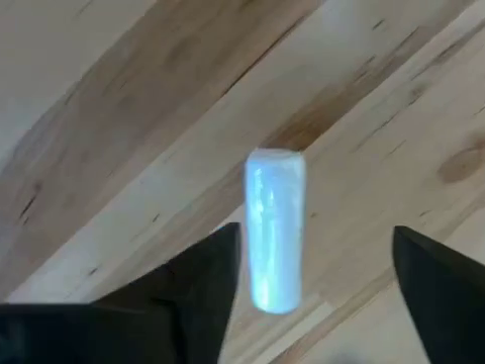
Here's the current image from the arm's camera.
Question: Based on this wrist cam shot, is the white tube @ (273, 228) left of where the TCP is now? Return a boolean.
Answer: True

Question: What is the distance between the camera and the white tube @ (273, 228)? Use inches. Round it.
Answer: 6

